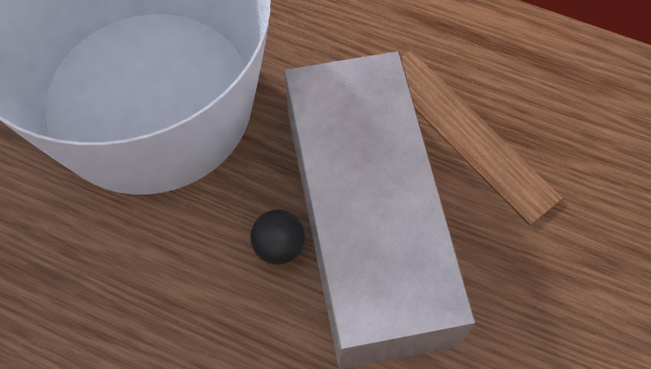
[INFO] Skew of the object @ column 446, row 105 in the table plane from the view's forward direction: 39 degrees
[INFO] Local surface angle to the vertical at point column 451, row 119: 90 degrees
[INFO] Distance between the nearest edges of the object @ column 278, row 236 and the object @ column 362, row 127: 0.6 cm
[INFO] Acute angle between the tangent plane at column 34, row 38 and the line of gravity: 11 degrees
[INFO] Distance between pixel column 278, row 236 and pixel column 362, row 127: 9.7 cm
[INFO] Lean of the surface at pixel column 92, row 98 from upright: 90 degrees
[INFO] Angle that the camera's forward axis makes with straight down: 25 degrees
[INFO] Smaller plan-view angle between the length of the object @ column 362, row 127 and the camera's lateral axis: 79 degrees
